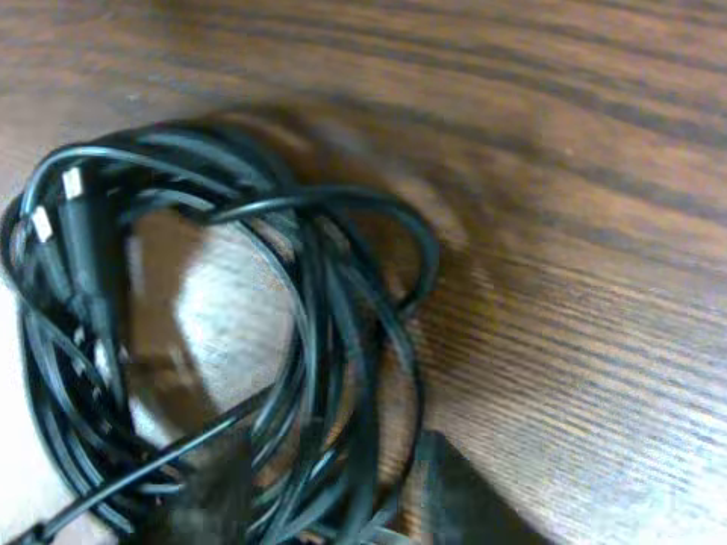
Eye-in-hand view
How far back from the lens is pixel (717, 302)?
8.8 centimeters
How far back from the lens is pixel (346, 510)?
10.7 centimeters
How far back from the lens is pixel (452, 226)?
10.0 centimeters
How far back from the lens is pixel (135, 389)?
13.8 centimeters
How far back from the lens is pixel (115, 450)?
12.6 centimeters
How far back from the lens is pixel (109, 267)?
11.6 centimeters
